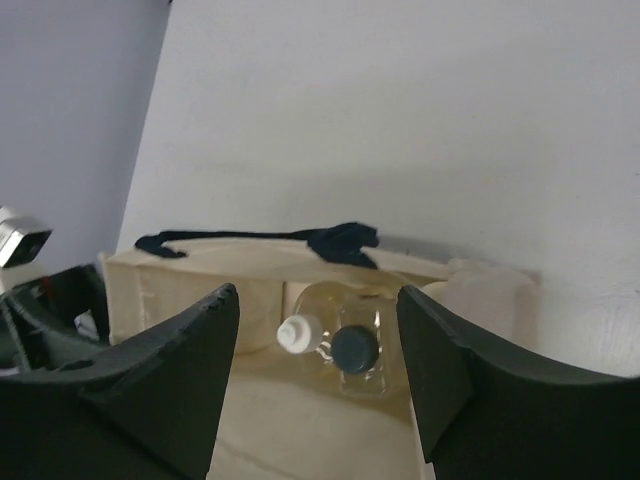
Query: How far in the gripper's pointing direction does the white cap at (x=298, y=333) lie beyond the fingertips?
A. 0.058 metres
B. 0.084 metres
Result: A
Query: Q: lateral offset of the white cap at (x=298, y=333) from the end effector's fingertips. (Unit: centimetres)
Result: Left 1.7 centimetres
